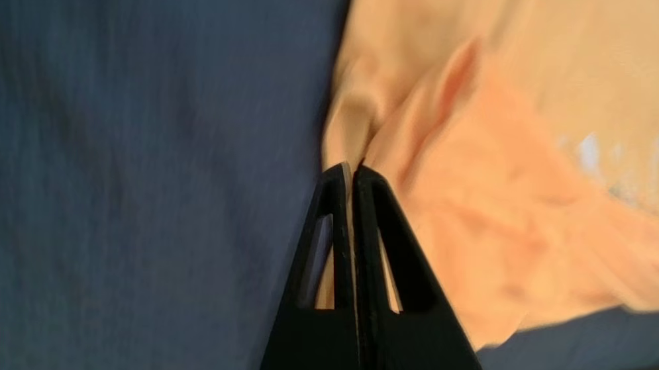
Tell me how far into the scene the puckered cloth at 484,148 sits, measured from the camera. Give it in cm. Format: JSON
=> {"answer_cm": 24.5}
Is the spot at 119,269 or the spot at 610,147 the nearer one? Format: JSON
=> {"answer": "spot at 119,269"}
Where along the depth axis is the spot at 442,192, counting from the camera (cm)? Format: JSON
=> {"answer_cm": 23.4}
Please compute the straight-line distance between the spot at 518,149 and the puckered cloth at 484,148. Give it in cm. Format: JSON
=> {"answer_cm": 2.9}
What's the distance to the spot at 576,336 from the camera position (cm)? Format: JSON
=> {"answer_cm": 38.9}
What's the distance to the spot at 518,149 from the camera position (cm)? Format: JSON
=> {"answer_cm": 26.0}
